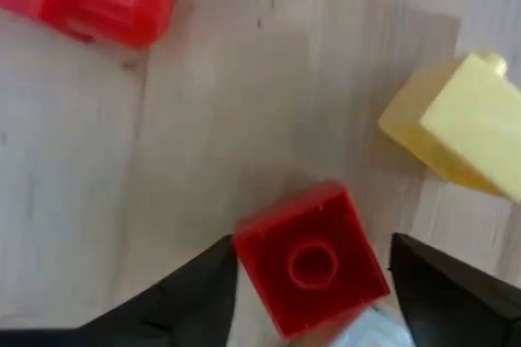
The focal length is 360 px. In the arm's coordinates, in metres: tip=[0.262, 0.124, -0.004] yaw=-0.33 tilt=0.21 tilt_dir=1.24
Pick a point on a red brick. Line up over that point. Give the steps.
Red brick: pixel (310, 271)
Where the gripper would land: (323, 256)
Offset right in the image ≈ -0.005 m
Offset up in the image ≈ 0.000 m
Image right, in the arm's axes = (cos(yaw), sin(yaw)) = (cos(-0.33), sin(-0.33)) = (0.946, -0.324)
Image up, in the arm's axes = (-sin(yaw), cos(yaw)) = (0.324, 0.946)
Move = offset right × image right + offset up × image up = -0.005 × (0.946, -0.324) + 0.000 × (0.324, 0.946) = (-0.005, 0.002) m
Target = tip + move = (0.262, 0.124) + (-0.005, 0.002) = (0.257, 0.126) m
Length of the move = √((-0.005)² + 0.002²) = 0.005 m
Lined up before the move (within 0.02 m)? 0.005 < 0.02, so yes
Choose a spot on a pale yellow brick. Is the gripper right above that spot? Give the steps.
Pale yellow brick: pixel (477, 125)
Where the gripper would land: (323, 256)
Offset right in the image ≈ 0.031 m
Offset up in the image ≈ 0.038 m
Image right, in the arm's axes = (cos(yaw), sin(yaw)) = (cos(-0.33), sin(-0.33)) = (0.946, -0.324)
Image up, in the arm's axes = (-sin(yaw), cos(yaw)) = (0.324, 0.946)
Move = offset right × image right + offset up × image up = 0.031 × (0.946, -0.324) + 0.038 × (0.324, 0.946) = (0.042, 0.026) m
Target = tip + move = (0.262, 0.124) + (0.042, 0.026) = (0.304, 0.150) m
Length of the move = √(0.042² + 0.026²) = 0.049 m
Lined up (within 0.02 m)? 0.049 ≥ 0.02, so no
